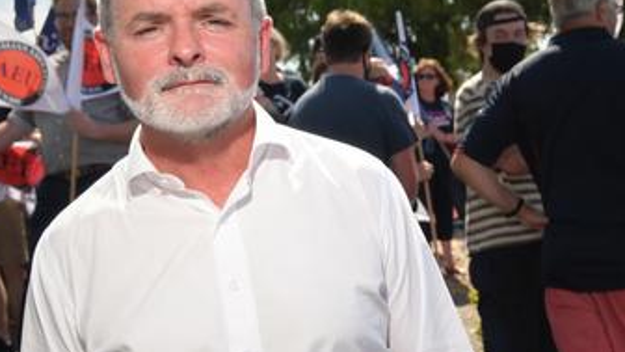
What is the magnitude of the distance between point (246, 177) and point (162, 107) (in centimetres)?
19

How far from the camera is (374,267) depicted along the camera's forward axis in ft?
5.10

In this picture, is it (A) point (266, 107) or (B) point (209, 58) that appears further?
(A) point (266, 107)

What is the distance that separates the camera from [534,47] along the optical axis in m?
5.03

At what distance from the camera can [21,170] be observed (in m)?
5.57

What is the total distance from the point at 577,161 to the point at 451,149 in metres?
6.44

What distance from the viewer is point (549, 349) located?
12.8 ft

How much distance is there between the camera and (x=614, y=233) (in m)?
3.10

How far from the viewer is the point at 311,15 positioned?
792 inches

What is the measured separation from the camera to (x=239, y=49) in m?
1.60

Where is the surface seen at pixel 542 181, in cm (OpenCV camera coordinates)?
(86, 2, 330)

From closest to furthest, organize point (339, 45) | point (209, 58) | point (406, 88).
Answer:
point (209, 58), point (339, 45), point (406, 88)

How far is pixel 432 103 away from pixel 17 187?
4.95 meters

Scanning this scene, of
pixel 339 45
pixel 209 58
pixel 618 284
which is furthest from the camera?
pixel 339 45

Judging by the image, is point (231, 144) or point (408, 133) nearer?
point (231, 144)

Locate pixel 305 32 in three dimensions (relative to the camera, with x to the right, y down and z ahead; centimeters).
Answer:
(-15, -328, 2028)

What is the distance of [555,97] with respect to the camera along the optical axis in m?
3.17

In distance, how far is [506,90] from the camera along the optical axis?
333 centimetres

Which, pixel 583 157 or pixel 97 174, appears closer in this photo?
pixel 583 157

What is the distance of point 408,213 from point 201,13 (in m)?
0.52

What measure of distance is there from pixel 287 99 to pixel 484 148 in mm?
2416

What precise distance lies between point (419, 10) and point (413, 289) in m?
18.1

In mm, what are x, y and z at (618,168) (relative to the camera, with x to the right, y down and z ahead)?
(1074, -26, 3091)
